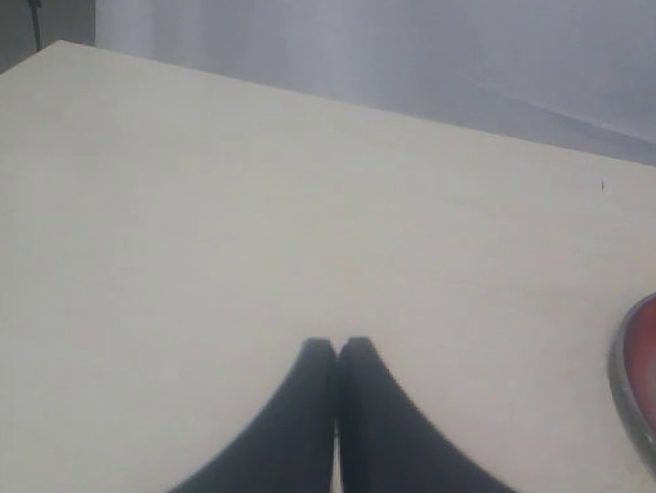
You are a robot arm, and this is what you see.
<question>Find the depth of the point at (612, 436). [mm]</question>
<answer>353 mm</answer>
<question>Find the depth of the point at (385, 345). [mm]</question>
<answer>386 mm</answer>
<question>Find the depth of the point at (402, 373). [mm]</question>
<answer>370 mm</answer>
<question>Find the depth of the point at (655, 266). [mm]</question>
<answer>508 mm</answer>
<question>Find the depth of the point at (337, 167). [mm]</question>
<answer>555 mm</answer>
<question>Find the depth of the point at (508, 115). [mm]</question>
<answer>952 mm</answer>
